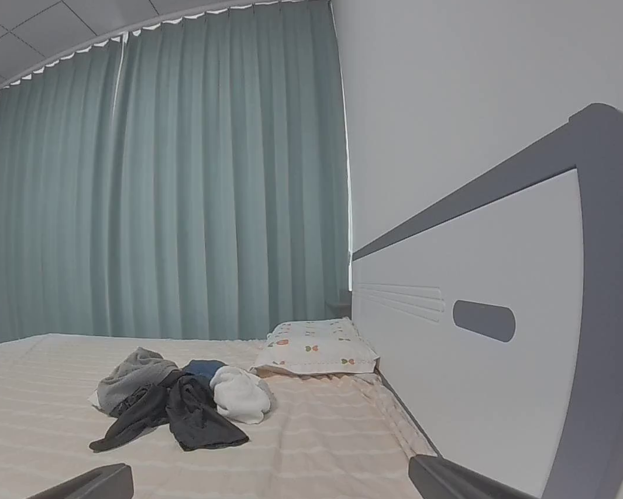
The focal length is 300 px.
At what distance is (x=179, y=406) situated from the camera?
1.899ft

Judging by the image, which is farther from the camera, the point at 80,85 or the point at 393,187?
the point at 80,85

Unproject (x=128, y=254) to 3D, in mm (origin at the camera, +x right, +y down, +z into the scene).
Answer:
(-1279, -7, 1907)

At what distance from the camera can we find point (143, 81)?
2.044m

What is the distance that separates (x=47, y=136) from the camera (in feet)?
6.574

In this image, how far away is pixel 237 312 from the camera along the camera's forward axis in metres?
1.872

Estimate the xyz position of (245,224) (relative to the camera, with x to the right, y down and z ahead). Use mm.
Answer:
(-420, -170, 1940)

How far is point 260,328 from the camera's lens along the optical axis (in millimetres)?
1875

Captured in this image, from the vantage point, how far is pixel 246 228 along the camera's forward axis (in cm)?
193.8

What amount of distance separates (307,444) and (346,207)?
5.320 feet

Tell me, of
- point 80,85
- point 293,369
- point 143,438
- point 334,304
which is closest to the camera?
point 143,438

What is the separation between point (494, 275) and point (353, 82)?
4.815 feet

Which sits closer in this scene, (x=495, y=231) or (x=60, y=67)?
(x=495, y=231)

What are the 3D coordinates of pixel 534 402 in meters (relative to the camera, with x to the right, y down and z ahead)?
(0.228, 0.136, 0.242)

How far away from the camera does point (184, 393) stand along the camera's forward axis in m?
0.603

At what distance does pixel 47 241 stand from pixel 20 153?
989 millimetres

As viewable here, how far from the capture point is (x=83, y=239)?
1.914 m

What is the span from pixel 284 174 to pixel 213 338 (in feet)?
3.855

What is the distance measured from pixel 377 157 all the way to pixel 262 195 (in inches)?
40.34

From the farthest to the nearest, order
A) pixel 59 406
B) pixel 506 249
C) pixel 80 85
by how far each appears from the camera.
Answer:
pixel 80 85, pixel 59 406, pixel 506 249

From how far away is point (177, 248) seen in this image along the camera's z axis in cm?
191.4

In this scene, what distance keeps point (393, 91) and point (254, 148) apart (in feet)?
4.373

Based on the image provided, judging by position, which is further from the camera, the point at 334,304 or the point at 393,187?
the point at 334,304
